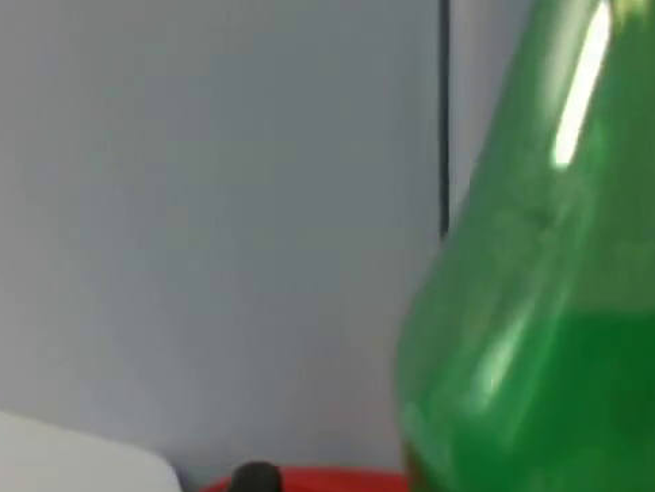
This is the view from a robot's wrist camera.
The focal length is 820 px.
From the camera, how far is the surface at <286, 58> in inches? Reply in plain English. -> It's 10.0 inches away.
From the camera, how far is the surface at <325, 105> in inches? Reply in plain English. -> It's 10.0 inches away.
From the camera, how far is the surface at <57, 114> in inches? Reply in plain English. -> It's 12.0 inches away.
